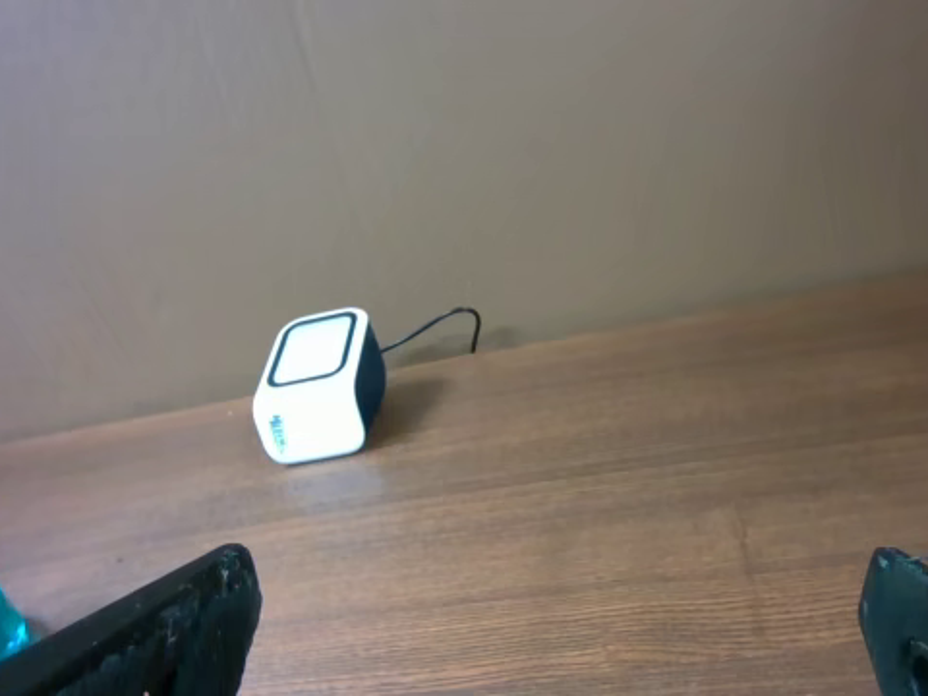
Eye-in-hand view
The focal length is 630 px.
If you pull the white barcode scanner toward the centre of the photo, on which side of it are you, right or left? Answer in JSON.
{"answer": "right"}
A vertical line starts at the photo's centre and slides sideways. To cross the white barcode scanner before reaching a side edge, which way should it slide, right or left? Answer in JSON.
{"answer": "left"}
